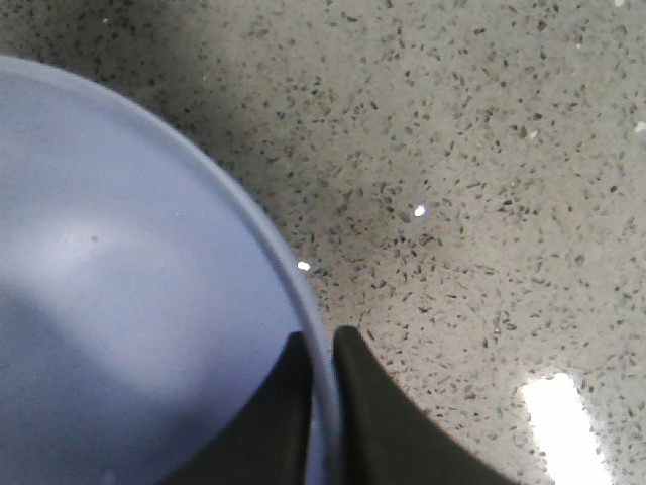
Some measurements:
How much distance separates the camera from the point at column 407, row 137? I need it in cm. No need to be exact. Approximately 16 cm.
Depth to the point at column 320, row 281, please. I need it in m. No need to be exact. About 0.17 m.
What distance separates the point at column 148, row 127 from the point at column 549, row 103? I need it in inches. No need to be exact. Somewhere around 5 in.
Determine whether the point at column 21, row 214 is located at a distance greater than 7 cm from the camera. Yes
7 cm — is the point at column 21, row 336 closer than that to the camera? No
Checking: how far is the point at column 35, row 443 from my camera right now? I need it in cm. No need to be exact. The depth is 14 cm.
